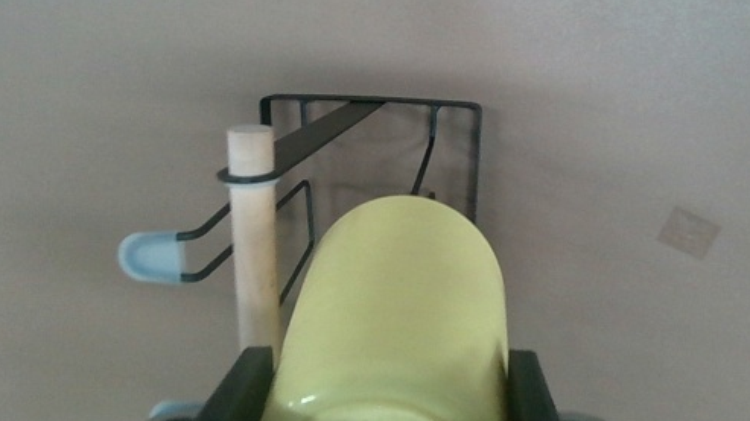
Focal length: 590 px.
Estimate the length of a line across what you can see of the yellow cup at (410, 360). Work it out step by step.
Real span ≈ 5.3 cm
Opposite edges: (280, 360), (505, 360)
Span in the image = 505 − 280 = 225 px
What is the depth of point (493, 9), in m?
0.33
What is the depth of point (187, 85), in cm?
36.3
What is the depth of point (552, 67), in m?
0.33
